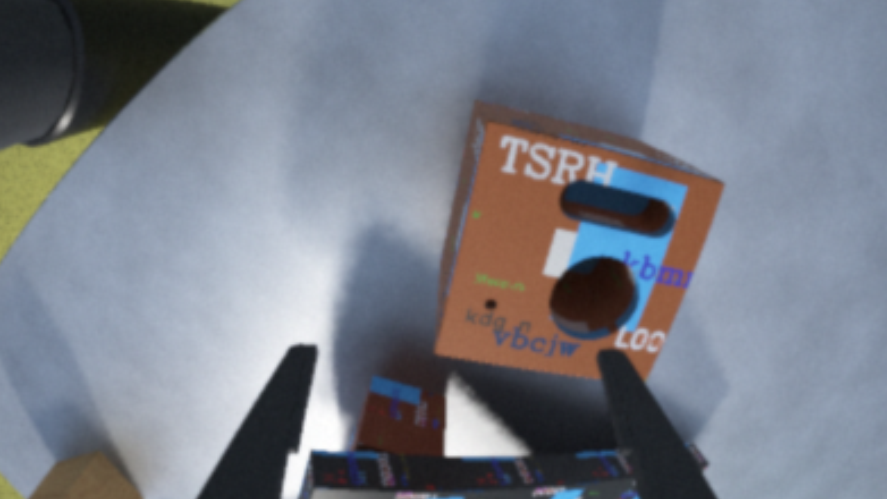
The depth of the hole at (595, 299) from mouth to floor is 4.5 cm.
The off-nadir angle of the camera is 22 deg.
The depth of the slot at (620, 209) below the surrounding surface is 2.4 cm.
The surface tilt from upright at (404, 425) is 0 deg.
